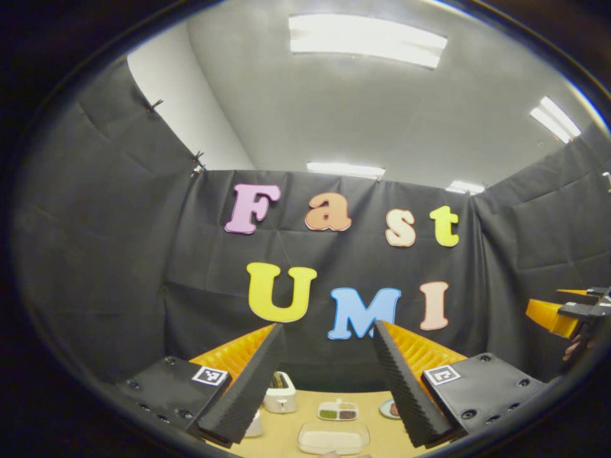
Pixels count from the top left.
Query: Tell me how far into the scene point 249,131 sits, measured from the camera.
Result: 271.2 cm
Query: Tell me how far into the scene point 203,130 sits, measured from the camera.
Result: 199.2 cm
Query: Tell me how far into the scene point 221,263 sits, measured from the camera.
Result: 105.6 cm
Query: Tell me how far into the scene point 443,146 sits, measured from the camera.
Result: 230.4 cm
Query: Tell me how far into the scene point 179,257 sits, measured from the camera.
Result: 105.7 cm
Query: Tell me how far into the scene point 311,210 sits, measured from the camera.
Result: 113.8 cm
